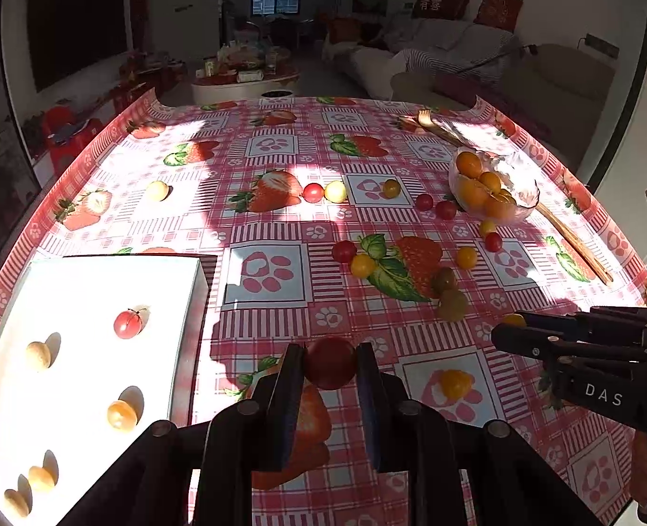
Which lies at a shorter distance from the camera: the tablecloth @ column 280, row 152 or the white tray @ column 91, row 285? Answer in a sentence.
It looks like the white tray is nearer.
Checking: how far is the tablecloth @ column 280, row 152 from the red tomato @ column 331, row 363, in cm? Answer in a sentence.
My estimate is 33.6 centimeters.
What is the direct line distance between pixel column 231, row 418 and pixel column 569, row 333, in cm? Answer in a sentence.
The distance is about 19.8 centimeters.
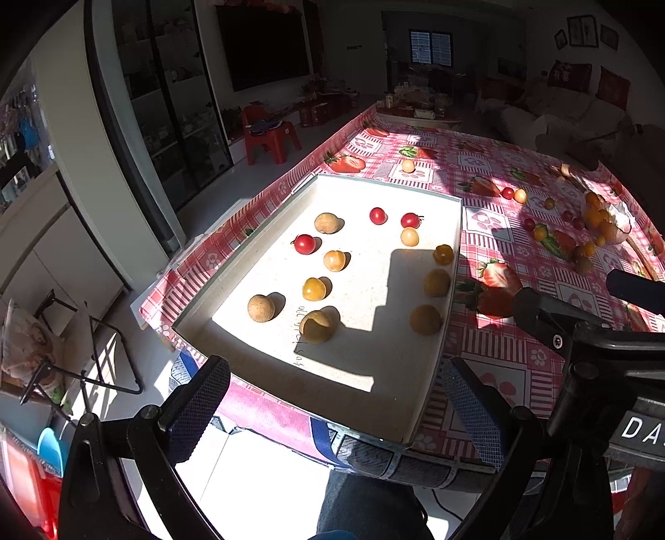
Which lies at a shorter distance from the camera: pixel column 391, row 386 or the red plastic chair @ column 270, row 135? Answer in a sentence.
It looks like pixel column 391, row 386 is nearer.
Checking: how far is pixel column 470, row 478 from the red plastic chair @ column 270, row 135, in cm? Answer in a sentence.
My estimate is 222.7 centimeters.
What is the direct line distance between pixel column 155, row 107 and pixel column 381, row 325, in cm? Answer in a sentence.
The distance is about 190.0 centimeters.
